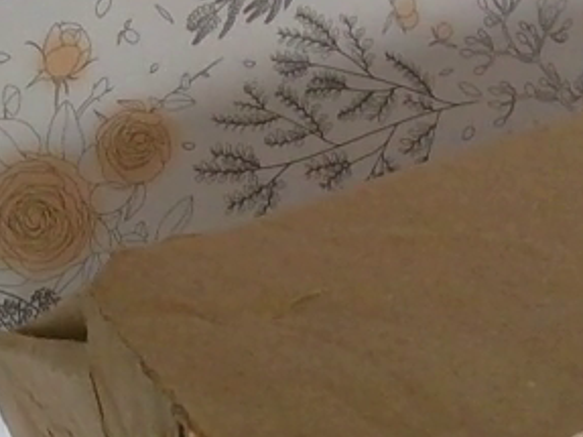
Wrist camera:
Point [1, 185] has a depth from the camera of 25.4 cm.
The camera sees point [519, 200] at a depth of 11.5 cm.
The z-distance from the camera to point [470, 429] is 7.7 cm.
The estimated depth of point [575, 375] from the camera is 8.6 cm.
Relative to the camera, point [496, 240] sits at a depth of 10.6 cm.
